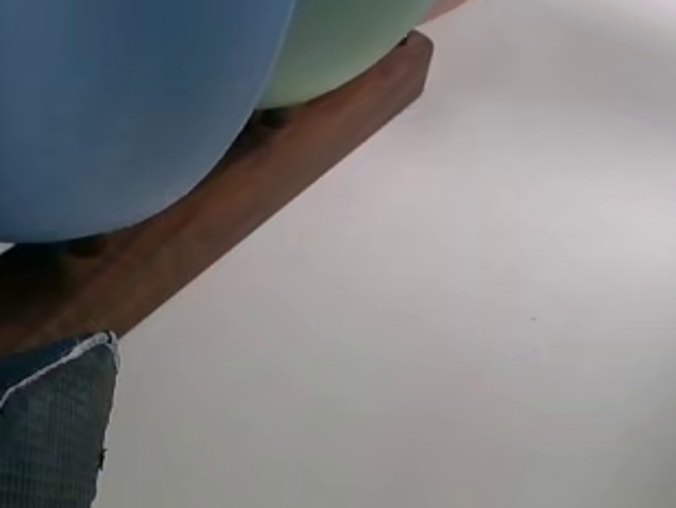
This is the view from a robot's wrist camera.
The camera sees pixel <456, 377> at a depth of 20.5 centimeters.
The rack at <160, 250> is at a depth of 19.8 centimeters.
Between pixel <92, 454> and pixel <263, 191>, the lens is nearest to pixel <92, 454>.
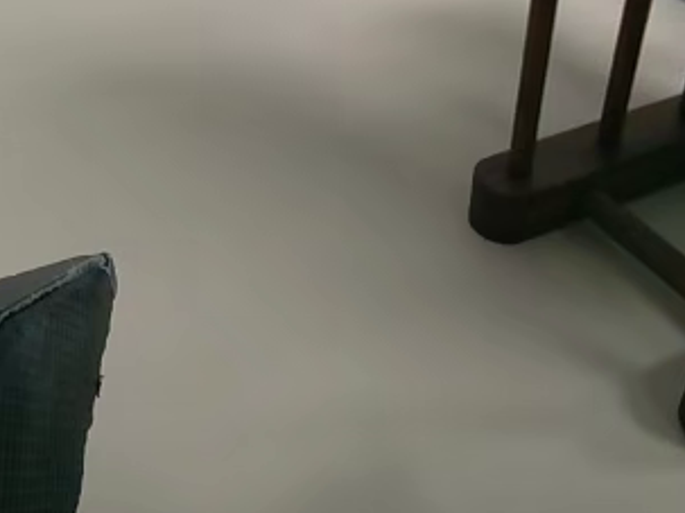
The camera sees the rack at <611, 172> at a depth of 28.3 centimeters.
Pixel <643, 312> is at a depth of 25.3 centimeters.
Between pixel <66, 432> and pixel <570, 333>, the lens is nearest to pixel <66, 432>.
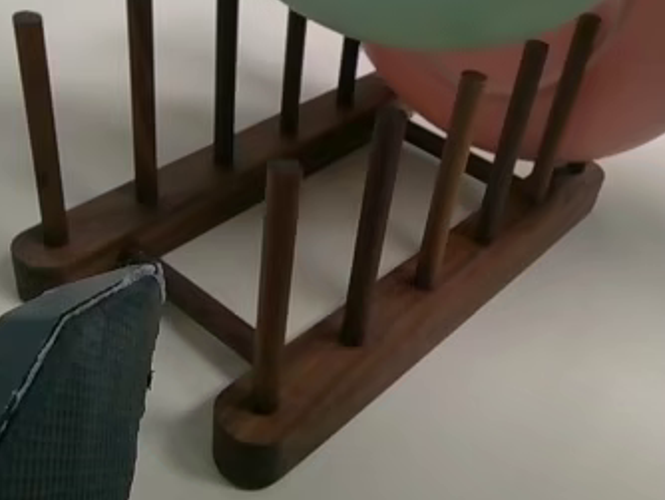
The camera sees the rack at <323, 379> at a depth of 22.6 centimeters.
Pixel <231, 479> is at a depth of 21.5 centimeters.
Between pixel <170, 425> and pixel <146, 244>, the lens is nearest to pixel <170, 425>.
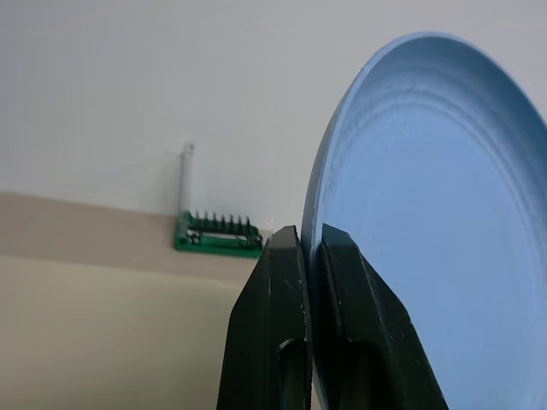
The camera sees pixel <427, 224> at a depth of 14.7 centimeters.
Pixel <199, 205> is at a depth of 65.8 centimeters.
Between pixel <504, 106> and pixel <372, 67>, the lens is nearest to pixel <372, 67>.
